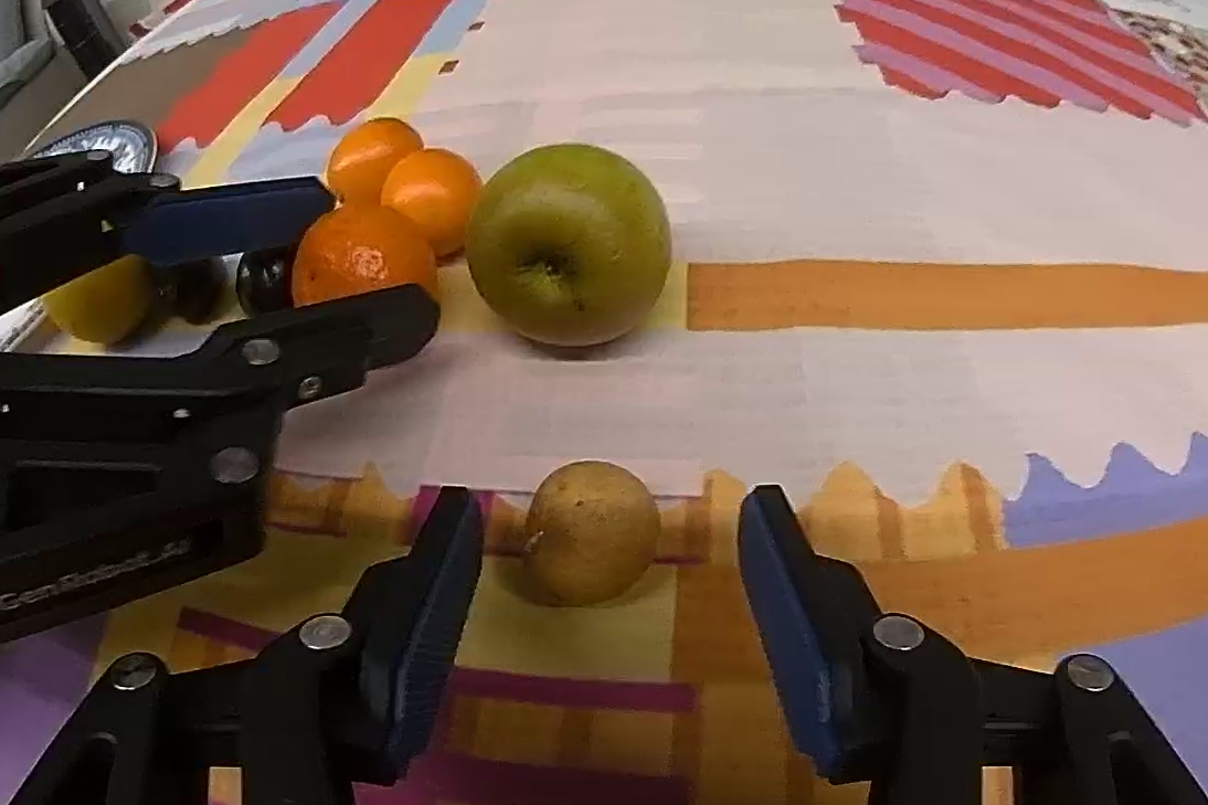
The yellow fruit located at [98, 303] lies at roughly 0.174 meters from the camera.
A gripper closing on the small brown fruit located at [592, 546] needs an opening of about 0.025 meters.
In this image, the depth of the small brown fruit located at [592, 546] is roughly 0.113 meters.
